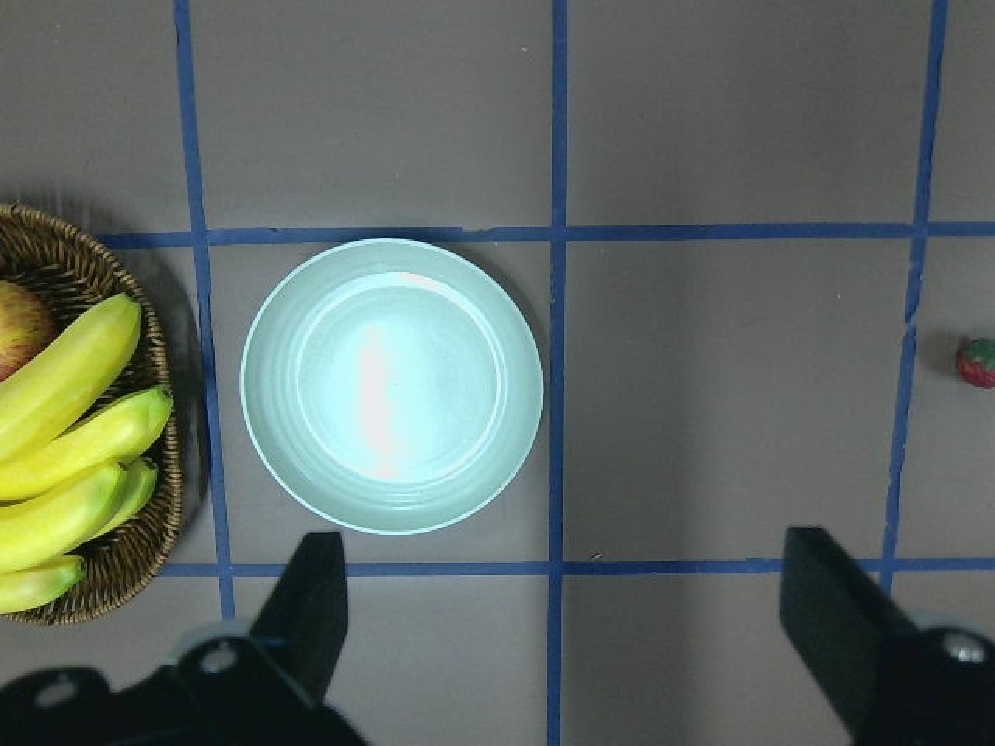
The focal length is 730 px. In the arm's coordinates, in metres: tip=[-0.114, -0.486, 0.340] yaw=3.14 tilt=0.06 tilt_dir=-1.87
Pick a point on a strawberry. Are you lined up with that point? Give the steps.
Strawberry: at (969, 356)
Going straight down, the gripper lands at: (531, 354)
Error right in the picture ≈ 0.288 m
Error up in the picture ≈ -0.007 m
Picture right, in the arm's axes = (cos(yaw), sin(yaw)) = (cos(3.14), sin(3.14)) = (-1.000, 0.002)
Picture up, in the arm's axes = (-sin(yaw), cos(yaw)) = (-0.002, -1.000)
Move = error right × picture right + error up × picture up = 0.288 × (-1.000, 0.002) + (-0.007) × (-0.002, -1.000) = (-0.288, 0.008) m
Target = tip + move = (-0.114, -0.486) + (-0.288, 0.008) = (-0.402, -0.478) m
Length of the move = √((-0.288)² + 0.008²) = 0.288 m
Lined up (within 0.02 m)? 0.288 ≥ 0.02, so no
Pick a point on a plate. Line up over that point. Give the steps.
Plate: at (392, 376)
Going straight down, the gripper lands at: (531, 354)
Error right in the picture ≈ -0.094 m
Error up in the picture ≈ -0.015 m
Picture right, in the arm's axes = (cos(yaw), sin(yaw)) = (cos(3.14), sin(3.14)) = (-1.000, 0.002)
Picture up, in the arm's axes = (-sin(yaw), cos(yaw)) = (-0.002, -1.000)
Move = error right × picture right + error up × picture up = -0.094 × (-1.000, 0.002) + (-0.015) × (-0.002, -1.000) = (0.094, 0.015) m
Target = tip + move = (-0.114, -0.486) + (0.094, 0.015) = (-0.020, -0.471) m
Length of the move = √(0.094² + 0.015²) = 0.095 m
Lined up before moving (within 0.02 m)? 0.095 ≥ 0.02, so no
